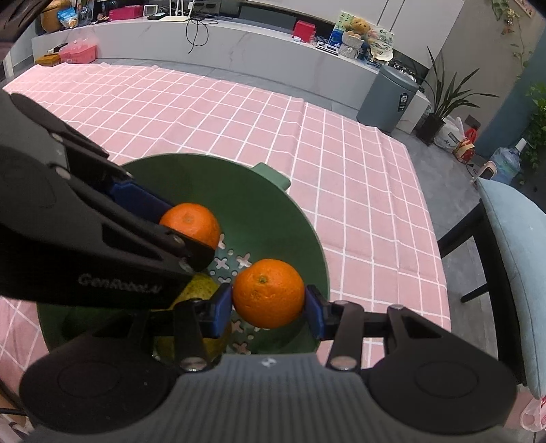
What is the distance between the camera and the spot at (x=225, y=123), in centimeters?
36.0

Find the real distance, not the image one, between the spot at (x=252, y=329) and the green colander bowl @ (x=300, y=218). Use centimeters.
9.8

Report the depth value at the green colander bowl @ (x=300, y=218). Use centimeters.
18.2

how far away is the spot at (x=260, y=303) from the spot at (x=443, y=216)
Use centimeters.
132.1

